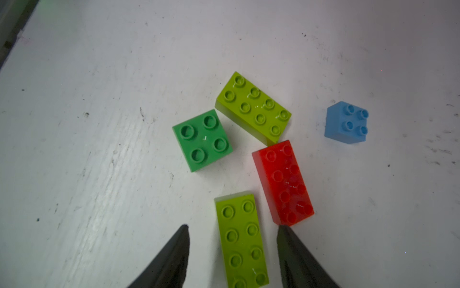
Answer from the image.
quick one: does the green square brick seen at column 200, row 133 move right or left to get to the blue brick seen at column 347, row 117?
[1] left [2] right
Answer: [2]
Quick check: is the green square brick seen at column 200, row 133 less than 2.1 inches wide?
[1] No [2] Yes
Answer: [2]
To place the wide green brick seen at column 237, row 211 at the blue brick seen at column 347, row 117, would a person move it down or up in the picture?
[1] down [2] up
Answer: [2]
